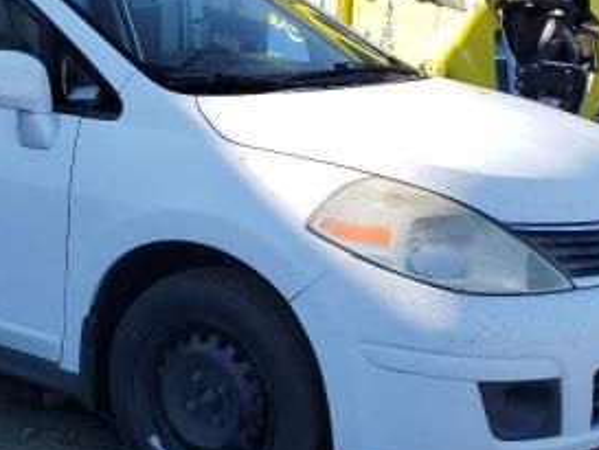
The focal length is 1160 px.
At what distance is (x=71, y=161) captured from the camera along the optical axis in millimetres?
3451

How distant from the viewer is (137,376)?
11.3 ft

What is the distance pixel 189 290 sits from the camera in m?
3.27

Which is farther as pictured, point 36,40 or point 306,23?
point 306,23

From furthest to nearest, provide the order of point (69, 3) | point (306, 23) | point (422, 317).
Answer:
point (306, 23) → point (69, 3) → point (422, 317)

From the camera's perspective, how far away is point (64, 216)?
3.46m

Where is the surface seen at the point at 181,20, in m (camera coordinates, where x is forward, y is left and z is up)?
(3.97, 0.41, 0.70)

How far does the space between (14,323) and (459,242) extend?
148cm

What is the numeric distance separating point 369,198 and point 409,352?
1.36 ft

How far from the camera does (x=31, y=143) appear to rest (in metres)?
3.52

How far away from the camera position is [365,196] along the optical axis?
308cm

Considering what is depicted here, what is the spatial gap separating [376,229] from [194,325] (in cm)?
63

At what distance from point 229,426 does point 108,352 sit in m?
0.51

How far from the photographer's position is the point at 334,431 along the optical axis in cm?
310

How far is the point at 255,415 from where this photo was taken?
10.7 ft

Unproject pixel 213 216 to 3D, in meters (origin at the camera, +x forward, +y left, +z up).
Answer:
(3.18, 0.24, 0.02)

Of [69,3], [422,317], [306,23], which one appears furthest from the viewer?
[306,23]

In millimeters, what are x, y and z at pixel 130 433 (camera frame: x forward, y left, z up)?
(3489, 514, -636)

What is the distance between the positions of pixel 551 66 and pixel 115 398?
385 cm

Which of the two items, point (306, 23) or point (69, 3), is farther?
point (306, 23)

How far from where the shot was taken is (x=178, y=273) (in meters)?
3.37

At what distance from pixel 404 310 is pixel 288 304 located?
32cm
